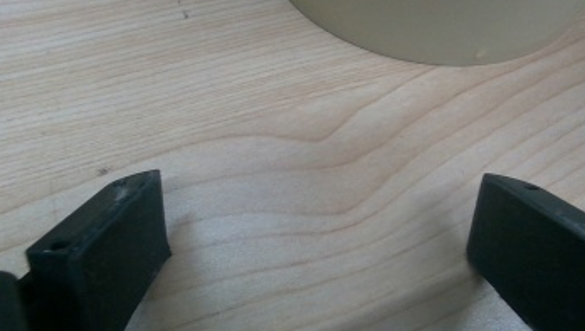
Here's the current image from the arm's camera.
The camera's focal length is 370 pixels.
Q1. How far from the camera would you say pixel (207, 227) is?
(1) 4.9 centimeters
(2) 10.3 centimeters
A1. 2

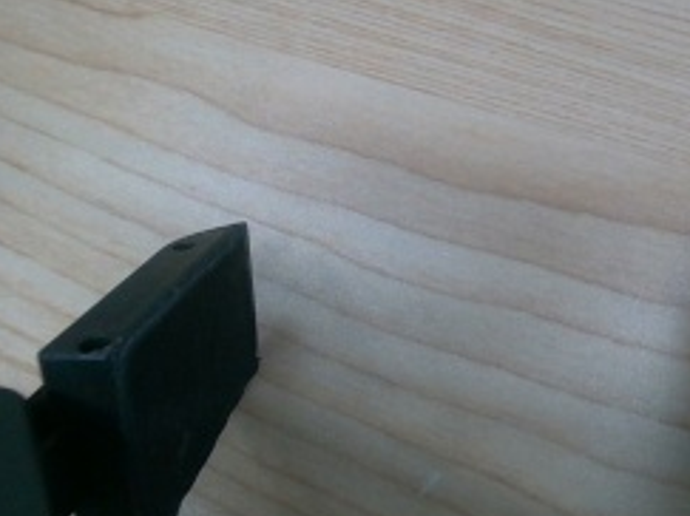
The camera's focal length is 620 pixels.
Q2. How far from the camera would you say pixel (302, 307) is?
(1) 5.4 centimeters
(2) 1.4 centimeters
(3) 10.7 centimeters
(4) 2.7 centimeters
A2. 3

